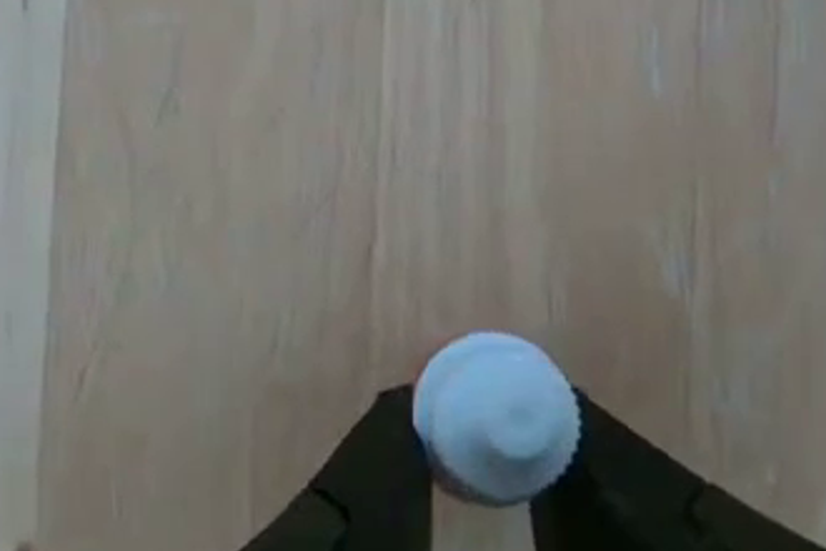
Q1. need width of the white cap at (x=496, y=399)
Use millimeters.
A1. 16 millimeters wide.

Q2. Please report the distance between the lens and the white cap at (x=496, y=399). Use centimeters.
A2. Approximately 7.9 centimeters.

